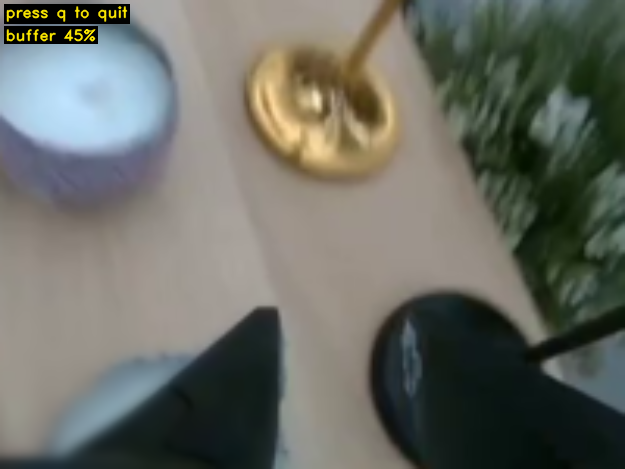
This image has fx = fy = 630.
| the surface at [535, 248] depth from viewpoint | 254 mm |
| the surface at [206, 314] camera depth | 200 mm |
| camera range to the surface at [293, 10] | 272 mm |
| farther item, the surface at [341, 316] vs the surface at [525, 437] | The surface at [341, 316] |
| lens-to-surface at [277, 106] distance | 237 mm |
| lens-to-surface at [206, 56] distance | 244 mm |
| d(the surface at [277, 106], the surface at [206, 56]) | 37 mm |
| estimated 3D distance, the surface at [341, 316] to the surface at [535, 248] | 90 mm |
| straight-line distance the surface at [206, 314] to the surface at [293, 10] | 146 mm |
